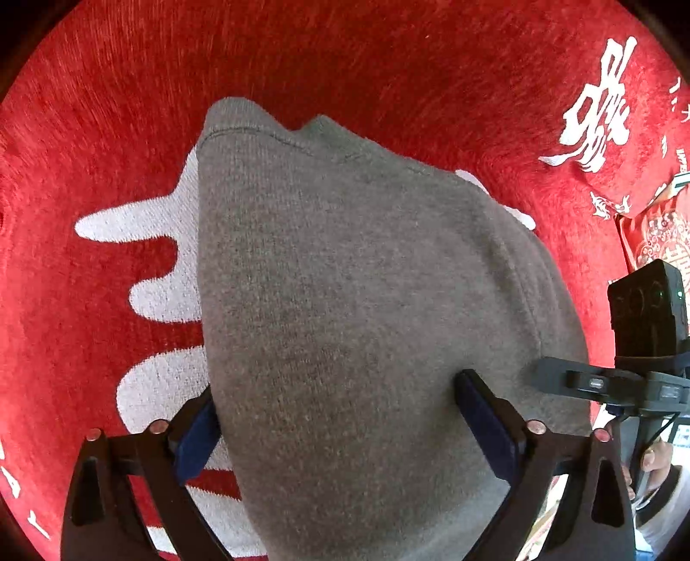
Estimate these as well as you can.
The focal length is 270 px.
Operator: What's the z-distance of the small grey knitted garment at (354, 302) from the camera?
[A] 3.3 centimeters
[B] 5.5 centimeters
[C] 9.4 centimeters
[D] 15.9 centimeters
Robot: C
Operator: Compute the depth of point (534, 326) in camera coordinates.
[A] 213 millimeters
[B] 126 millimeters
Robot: B
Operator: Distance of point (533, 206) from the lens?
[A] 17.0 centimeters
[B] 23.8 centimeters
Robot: B
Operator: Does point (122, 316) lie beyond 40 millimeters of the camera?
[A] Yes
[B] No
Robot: A
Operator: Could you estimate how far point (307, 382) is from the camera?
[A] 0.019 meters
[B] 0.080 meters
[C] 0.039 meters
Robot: B
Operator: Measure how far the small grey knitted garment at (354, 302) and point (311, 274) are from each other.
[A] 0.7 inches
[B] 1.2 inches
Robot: A
